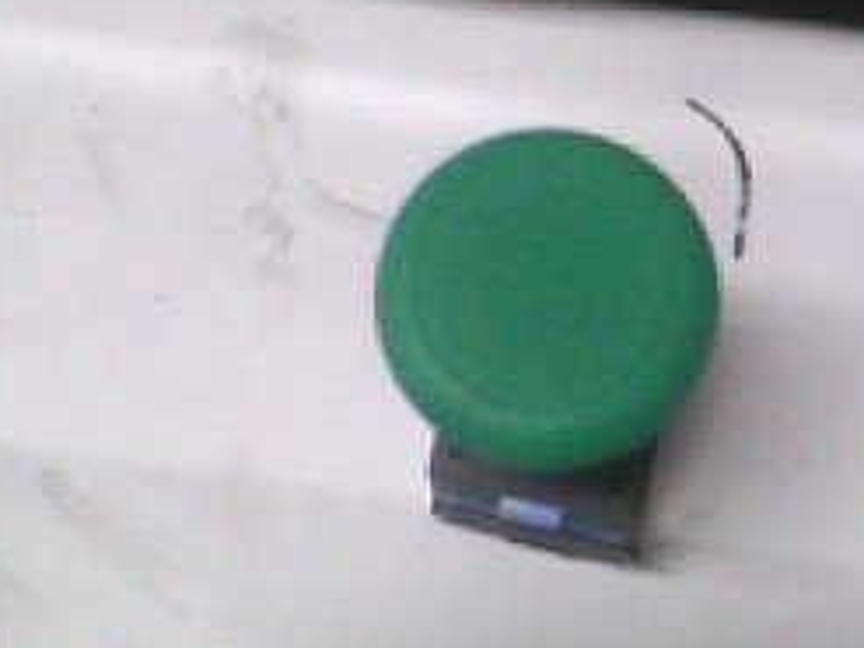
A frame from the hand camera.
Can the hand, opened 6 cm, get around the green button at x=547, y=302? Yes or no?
yes
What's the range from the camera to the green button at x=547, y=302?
about 18.7 cm
